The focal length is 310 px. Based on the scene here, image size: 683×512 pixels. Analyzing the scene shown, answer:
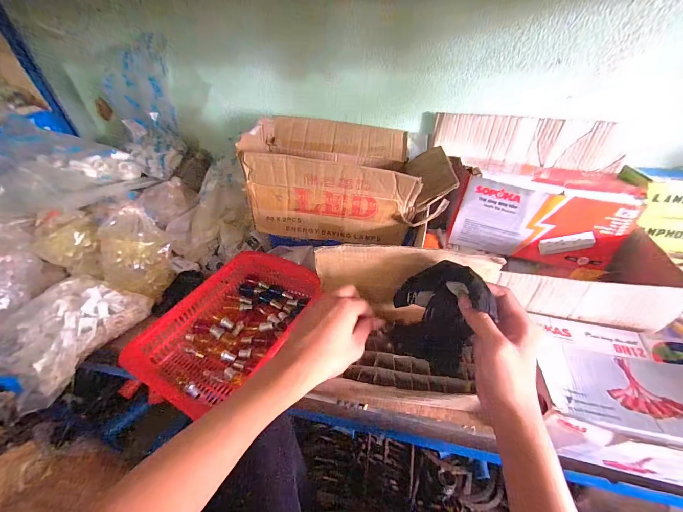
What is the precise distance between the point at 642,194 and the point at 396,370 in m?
0.440

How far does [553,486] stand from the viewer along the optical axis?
29.6 cm

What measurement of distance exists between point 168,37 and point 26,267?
527mm

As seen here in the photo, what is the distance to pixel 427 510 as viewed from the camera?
76.1 cm

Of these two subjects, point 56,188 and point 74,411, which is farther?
point 74,411

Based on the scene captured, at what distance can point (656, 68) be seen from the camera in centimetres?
47.6

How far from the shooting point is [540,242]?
517mm

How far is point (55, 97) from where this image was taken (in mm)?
731

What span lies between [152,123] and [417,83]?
0.557 meters

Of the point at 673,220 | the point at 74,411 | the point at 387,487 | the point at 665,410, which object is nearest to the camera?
the point at 665,410

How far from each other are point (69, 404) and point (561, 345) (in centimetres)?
126.7

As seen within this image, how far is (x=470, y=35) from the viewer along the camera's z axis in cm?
50.0

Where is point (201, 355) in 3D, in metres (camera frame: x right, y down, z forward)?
(-0.227, 0.162, 0.494)

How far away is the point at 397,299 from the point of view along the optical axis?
0.459 meters

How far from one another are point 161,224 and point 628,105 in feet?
2.961

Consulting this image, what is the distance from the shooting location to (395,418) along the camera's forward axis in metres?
0.461

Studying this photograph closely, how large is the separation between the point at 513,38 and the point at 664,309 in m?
0.456

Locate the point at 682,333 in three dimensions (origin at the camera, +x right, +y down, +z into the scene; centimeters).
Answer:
(49.4, 11.3, 44.3)

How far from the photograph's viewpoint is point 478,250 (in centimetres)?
55.8

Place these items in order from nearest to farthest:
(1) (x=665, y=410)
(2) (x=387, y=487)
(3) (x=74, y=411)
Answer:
(1) (x=665, y=410), (2) (x=387, y=487), (3) (x=74, y=411)

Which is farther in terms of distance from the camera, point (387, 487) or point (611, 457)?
point (387, 487)

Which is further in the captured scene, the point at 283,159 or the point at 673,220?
the point at 673,220

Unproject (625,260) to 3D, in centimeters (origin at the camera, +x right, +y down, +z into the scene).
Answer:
(43.9, 0.7, 47.1)
